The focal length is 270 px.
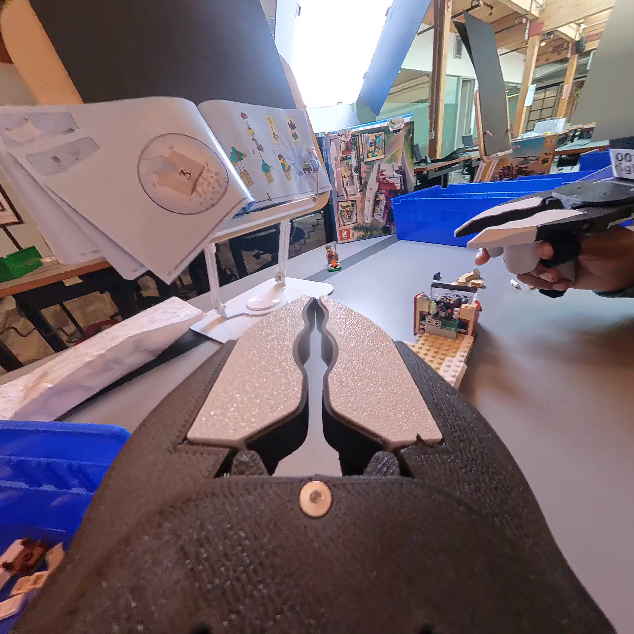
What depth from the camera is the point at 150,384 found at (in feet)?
1.090

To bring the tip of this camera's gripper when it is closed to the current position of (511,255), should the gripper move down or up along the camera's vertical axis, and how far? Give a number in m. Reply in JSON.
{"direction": "up", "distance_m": 0.054}

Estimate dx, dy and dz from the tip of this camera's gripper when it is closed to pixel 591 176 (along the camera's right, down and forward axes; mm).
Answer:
(664, -329, 499)

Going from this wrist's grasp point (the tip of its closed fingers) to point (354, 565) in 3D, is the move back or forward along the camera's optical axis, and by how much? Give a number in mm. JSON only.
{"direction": "back", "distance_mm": 102}

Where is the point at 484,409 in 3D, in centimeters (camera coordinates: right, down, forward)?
(14.5, 8.0, 23.0)

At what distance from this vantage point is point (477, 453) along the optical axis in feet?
0.202

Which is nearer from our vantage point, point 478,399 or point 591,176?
point 478,399

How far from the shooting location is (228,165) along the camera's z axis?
0.293 meters

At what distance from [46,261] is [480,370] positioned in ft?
7.021

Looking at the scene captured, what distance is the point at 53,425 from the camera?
147mm

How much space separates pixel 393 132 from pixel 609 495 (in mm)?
740

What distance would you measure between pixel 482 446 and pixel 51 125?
37.4 centimetres

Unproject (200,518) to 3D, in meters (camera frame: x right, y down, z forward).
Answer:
(-0.020, 0.036, 0.047)

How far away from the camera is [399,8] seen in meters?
0.531

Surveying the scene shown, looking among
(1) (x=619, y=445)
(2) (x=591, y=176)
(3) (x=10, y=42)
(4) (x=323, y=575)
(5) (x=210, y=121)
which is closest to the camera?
(4) (x=323, y=575)

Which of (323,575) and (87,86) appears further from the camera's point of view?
(87,86)

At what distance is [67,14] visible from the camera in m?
0.241

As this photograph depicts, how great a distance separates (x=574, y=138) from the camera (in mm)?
3282

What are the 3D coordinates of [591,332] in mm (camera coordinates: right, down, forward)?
(301, 17, 292)

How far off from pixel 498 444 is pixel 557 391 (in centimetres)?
24.2

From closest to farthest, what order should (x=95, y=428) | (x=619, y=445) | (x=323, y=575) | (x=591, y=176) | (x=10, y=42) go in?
(x=323, y=575)
(x=95, y=428)
(x=619, y=445)
(x=10, y=42)
(x=591, y=176)

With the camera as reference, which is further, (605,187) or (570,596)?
(605,187)

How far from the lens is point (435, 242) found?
632mm

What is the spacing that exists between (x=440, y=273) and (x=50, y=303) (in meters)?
1.713

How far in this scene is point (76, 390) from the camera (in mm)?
304

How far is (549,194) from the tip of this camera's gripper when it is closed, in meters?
0.319

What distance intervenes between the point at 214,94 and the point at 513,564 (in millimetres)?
449
